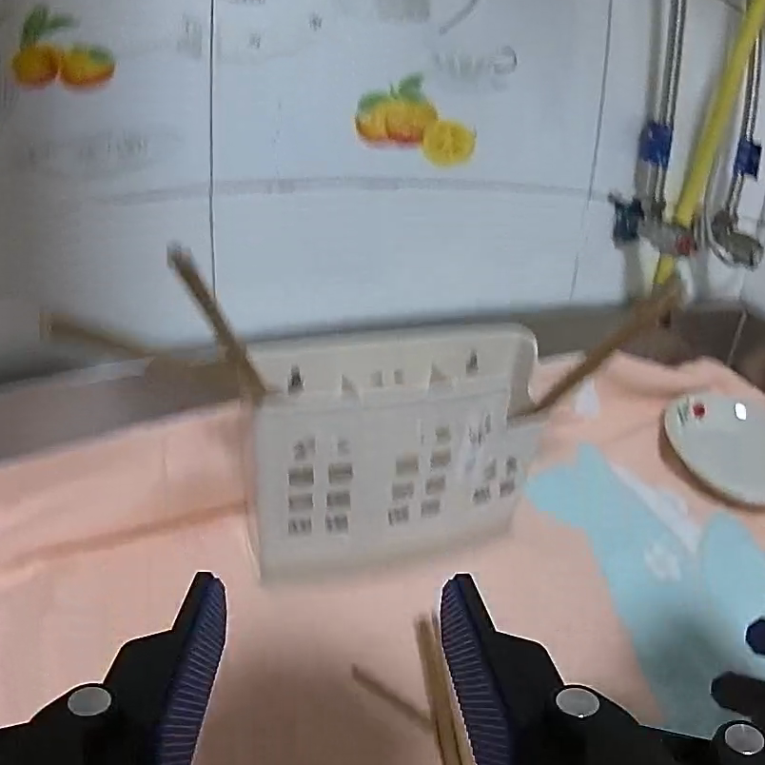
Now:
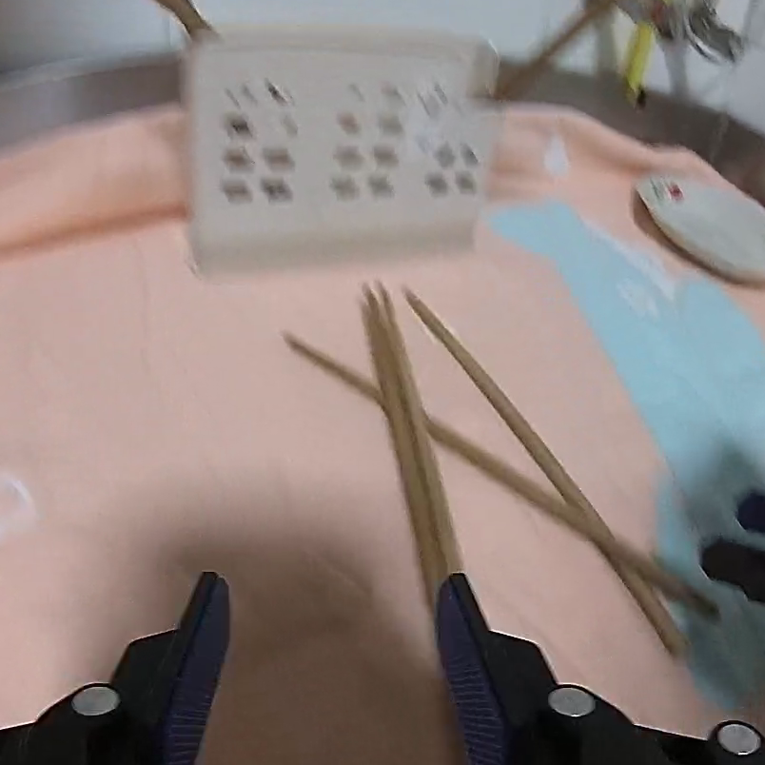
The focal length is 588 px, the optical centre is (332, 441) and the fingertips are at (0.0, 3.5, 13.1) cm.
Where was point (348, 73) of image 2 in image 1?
[403, 424]
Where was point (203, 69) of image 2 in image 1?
[265, 425]
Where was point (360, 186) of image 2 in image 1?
[412, 511]
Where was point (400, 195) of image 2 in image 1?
[447, 511]
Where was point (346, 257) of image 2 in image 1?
[399, 565]
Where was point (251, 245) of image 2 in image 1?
[313, 566]
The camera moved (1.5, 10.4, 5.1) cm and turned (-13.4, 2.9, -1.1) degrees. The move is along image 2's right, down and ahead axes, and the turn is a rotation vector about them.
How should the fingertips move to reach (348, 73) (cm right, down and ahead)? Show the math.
Same point in image 1: (403, 424)
Lens distortion: too large to triangulate
Estimated depth ≈ 25.8 cm
Right of the camera ≈ 0.8 cm
Down from the camera ≈ -18.8 cm
From the fingertips = (right, down, depth) − fingertips = (0.8, -18.8, 25.8) − (0.0, 3.5, 13.1) = (0.8, -22.3, 12.7) cm
Is that point where the fingertips would close? no
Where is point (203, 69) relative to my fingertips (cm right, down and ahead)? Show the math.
Same point in image 1: (265, 425)
Lens distortion: too large to triangulate
Estimated depth ≈ 24.0 cm
Right of the camera ≈ -6.3 cm
Down from the camera ≈ -18.1 cm
From the fingertips = (right, down, depth) − fingertips = (-6.3, -18.1, 24.0) − (0.0, 3.5, 13.1) = (-6.3, -21.6, 10.9) cm
Is that point where the fingertips would close? no
